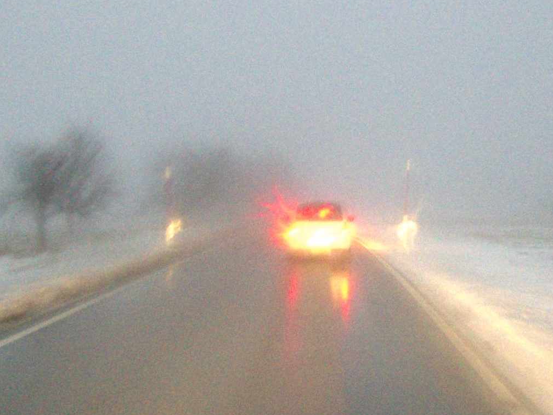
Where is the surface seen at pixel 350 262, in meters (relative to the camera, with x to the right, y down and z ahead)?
(1.82, 1.29, 21.69)

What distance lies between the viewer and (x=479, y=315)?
445 inches

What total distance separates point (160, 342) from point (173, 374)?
163 centimetres

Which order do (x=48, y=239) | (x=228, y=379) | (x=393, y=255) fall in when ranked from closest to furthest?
1. (x=228, y=379)
2. (x=393, y=255)
3. (x=48, y=239)

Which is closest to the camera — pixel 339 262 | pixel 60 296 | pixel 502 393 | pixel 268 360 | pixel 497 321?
pixel 502 393

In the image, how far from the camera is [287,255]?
21.7 metres

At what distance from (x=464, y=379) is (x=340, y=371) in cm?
109

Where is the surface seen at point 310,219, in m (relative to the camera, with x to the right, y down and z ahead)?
(0.83, 0.28, 21.68)

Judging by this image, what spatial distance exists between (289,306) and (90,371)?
484 centimetres

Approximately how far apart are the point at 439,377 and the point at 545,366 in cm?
117

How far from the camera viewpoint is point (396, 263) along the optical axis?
20593mm

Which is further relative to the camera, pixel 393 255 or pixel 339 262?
pixel 393 255

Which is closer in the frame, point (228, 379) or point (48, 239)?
point (228, 379)

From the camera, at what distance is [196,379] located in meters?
7.45

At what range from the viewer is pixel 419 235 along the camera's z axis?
997 inches

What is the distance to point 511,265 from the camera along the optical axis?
20.8m

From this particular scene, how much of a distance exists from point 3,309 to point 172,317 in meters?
2.12

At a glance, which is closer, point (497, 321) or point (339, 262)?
point (497, 321)

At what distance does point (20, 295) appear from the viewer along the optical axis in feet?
40.7

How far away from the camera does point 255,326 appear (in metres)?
10.3

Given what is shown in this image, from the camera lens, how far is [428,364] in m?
7.95

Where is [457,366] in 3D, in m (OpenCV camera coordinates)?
(1.66, 1.39, 8.03)

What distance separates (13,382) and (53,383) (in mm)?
316
